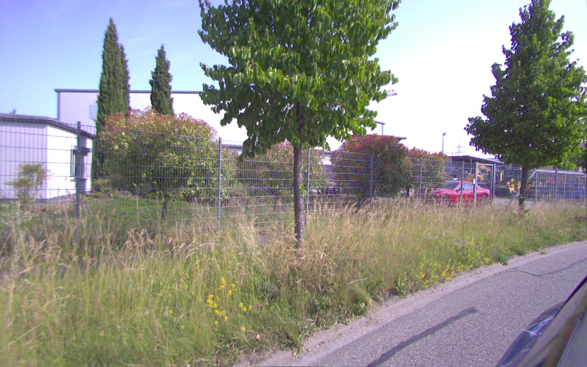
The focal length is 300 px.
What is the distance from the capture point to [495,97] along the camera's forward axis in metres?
9.21

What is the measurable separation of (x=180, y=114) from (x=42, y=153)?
747 centimetres

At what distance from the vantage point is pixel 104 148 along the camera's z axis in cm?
588

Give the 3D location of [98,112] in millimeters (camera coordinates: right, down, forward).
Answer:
(-8403, -2848, 13367)

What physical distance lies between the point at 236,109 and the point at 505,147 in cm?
871

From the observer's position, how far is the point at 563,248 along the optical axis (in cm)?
708

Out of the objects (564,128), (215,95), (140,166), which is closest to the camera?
(215,95)

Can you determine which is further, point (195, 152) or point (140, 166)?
point (195, 152)

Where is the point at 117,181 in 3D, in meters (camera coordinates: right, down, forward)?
(-3.36, 0.02, 5.93)

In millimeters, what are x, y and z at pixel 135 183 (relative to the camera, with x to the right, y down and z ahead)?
(-3043, 77, 5981)

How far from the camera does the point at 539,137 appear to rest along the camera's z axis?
327 inches

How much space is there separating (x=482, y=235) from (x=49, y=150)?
13628 mm

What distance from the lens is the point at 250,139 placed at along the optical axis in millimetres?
3785

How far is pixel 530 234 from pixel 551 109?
350 cm

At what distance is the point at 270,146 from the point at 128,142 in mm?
3392

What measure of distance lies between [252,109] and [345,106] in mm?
1181

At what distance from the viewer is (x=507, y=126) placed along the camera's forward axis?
9.09 metres

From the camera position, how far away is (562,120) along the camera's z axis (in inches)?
296

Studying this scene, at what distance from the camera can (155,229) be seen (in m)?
5.88

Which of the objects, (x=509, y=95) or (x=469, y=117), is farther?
(x=469, y=117)

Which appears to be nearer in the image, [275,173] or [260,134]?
[260,134]

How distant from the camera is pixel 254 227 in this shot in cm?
706

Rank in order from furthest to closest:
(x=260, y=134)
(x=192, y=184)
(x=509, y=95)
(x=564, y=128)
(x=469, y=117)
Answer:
(x=469, y=117)
(x=509, y=95)
(x=564, y=128)
(x=192, y=184)
(x=260, y=134)
